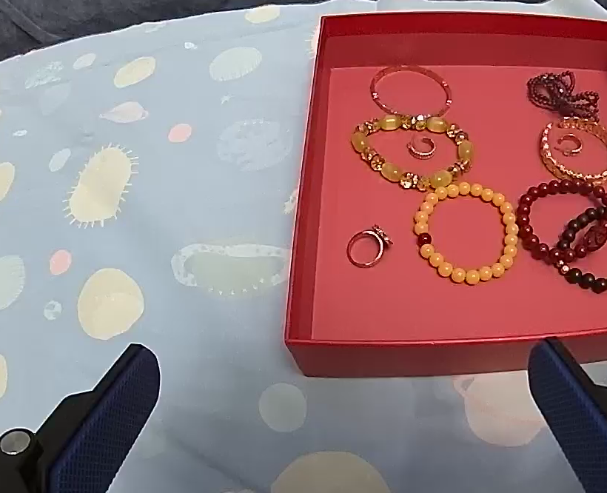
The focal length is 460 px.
The spot at x=79, y=177 has a depth from the camera of 32 centimeters.
The estimated depth of the spot at x=360, y=206 from the camera is 26 centimeters.
In the depth comparison of the spot at x=301, y=131 and the spot at x=135, y=418, the closer one is the spot at x=135, y=418.
Relative to the camera, the spot at x=81, y=204 sits at a depth of 30 centimeters.
Looking through the camera, the spot at x=233, y=152 is about 30 centimeters away.
